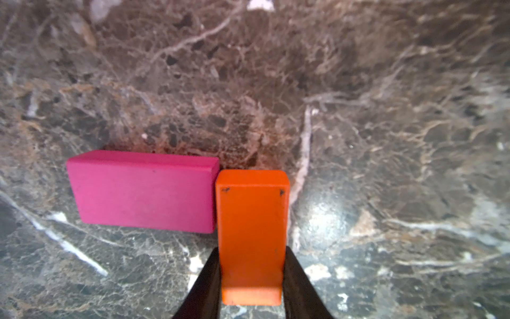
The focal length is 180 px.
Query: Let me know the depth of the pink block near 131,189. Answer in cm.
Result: 7.3 cm
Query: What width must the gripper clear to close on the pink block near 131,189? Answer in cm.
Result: 3.0 cm
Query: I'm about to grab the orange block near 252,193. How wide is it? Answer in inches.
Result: 1.1 in
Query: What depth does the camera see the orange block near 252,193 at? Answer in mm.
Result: 70 mm
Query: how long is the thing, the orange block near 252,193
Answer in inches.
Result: 2.4 in
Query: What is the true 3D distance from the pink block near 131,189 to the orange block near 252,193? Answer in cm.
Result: 5.0 cm
